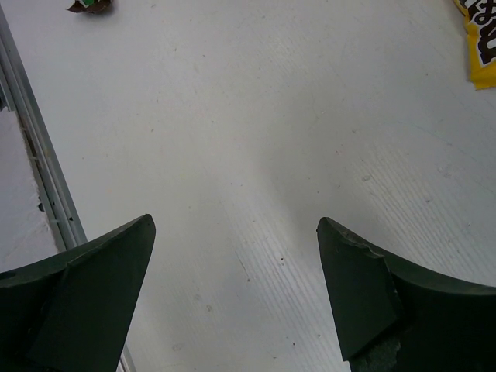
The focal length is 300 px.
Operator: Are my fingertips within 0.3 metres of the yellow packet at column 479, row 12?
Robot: Yep
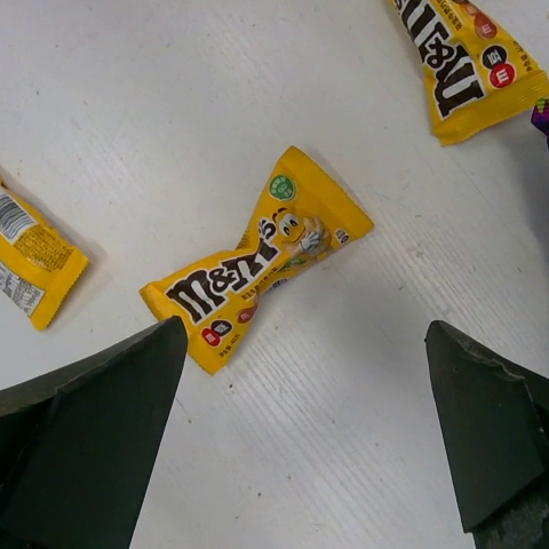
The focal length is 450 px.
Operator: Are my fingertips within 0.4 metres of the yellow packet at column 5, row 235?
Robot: Yep
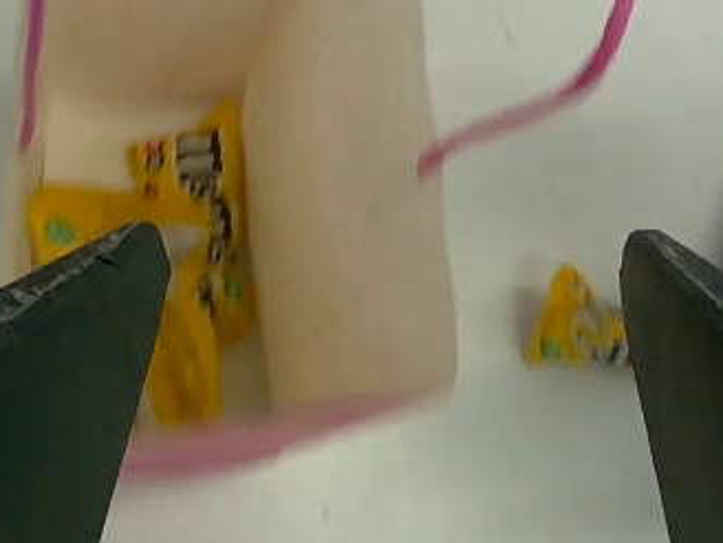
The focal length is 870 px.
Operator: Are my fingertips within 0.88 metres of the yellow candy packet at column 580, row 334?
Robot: Yep
